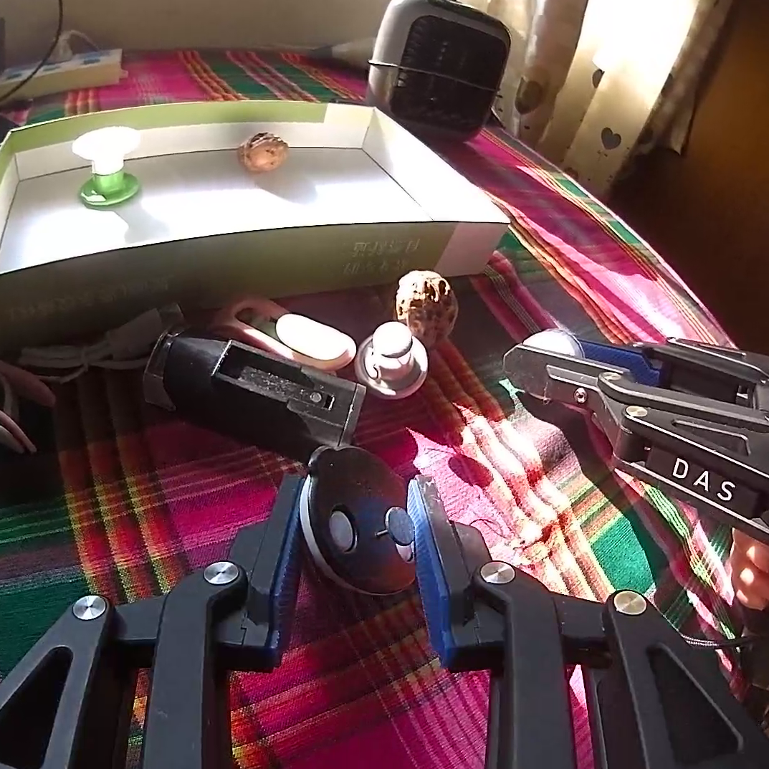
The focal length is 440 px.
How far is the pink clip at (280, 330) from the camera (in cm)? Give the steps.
True size ≈ 4.6 cm
Opposite edges: (224, 308), (351, 359)
Size in pixels = √((351 - 224)² + (359 - 308)²) = 137 px
Depth = focal length · true size / size in pixels = 440 · 4.6 / 137 = 14.8 cm
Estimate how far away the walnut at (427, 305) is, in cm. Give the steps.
True size ≈ 2.7 cm
Opposite edges: (400, 279), (451, 328)
Size in pixels = √((451 - 400)² + (328 - 279)²) = 71 px
Depth = focal length · true size / size in pixels = 440 · 2.7 / 71 = 16.7 cm
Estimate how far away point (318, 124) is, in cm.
26.4
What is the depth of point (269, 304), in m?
0.148
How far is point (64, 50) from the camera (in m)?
0.281
